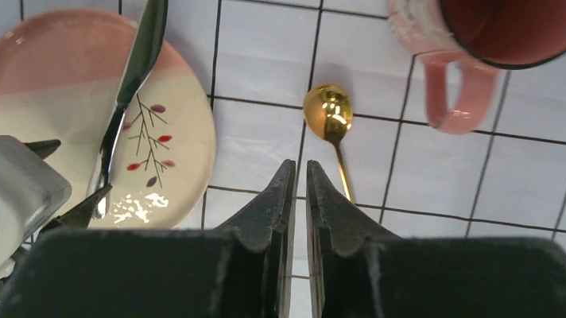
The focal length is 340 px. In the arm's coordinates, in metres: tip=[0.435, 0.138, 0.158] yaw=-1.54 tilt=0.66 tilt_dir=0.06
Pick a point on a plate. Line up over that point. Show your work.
Plate: pixel (45, 83)
Spot straight below the gripper: (306, 110)
Error right in the picture ≈ -0.220 m
Error up in the picture ≈ 0.021 m
Picture right, in the arm's axes = (cos(yaw), sin(yaw)) = (cos(-1.54), sin(-1.54)) = (0.031, -1.000)
Picture up, in the arm's axes = (-sin(yaw), cos(yaw)) = (1.000, 0.031)
Move = error right × picture right + error up × picture up = -0.220 × (0.031, -1.000) + 0.021 × (1.000, 0.031) = (0.014, 0.221) m
Target = tip + move = (0.435, 0.138) + (0.014, 0.221) = (0.449, 0.359) m
Length of the move = √(0.014² + 0.221²) = 0.221 m
Lined up before the move (within 0.02 m)? 0.221 ≥ 0.02, so no
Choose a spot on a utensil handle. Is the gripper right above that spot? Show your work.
Utensil handle: pixel (335, 145)
Spot straight below the gripper: (306, 110)
Error right in the picture ≈ 0.025 m
Error up in the picture ≈ -0.033 m
Picture right, in the arm's axes = (cos(yaw), sin(yaw)) = (cos(-1.54), sin(-1.54)) = (0.031, -1.000)
Picture up, in the arm's axes = (-sin(yaw), cos(yaw)) = (1.000, 0.031)
Move = error right × picture right + error up × picture up = 0.025 × (0.031, -1.000) + (-0.033) × (1.000, 0.031) = (-0.032, -0.026) m
Target = tip + move = (0.435, 0.138) + (-0.032, -0.026) = (0.403, 0.112) m
Length of the move = √((-0.032)² + (-0.026)²) = 0.041 m
Lined up (within 0.02 m)? 0.041 ≥ 0.02, so no
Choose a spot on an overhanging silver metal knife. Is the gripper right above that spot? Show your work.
Overhanging silver metal knife: pixel (146, 48)
Spot straight below the gripper: (306, 110)
Error right in the picture ≈ -0.129 m
Error up in the picture ≈ 0.049 m
Picture right, in the arm's axes = (cos(yaw), sin(yaw)) = (cos(-1.54), sin(-1.54)) = (0.031, -1.000)
Picture up, in the arm's axes = (-sin(yaw), cos(yaw)) = (1.000, 0.031)
Move = error right × picture right + error up × picture up = -0.129 × (0.031, -1.000) + 0.049 × (1.000, 0.031) = (0.045, 0.131) m
Target = tip + move = (0.435, 0.138) + (0.045, 0.131) = (0.480, 0.269) m
Length of the move = √(0.045² + 0.131²) = 0.139 m
Lined up (within 0.02 m)? 0.139 ≥ 0.02, so no
